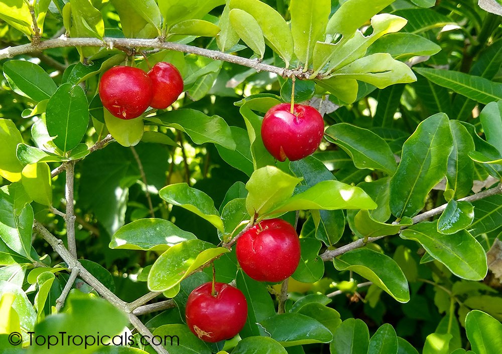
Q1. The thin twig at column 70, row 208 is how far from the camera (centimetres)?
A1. 29 cm.

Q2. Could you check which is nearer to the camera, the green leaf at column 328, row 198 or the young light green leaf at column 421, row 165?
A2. The green leaf.

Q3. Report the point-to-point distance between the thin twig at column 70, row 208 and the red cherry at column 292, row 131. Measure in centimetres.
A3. 9 cm.

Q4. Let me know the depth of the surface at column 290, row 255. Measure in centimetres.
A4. 25 cm.

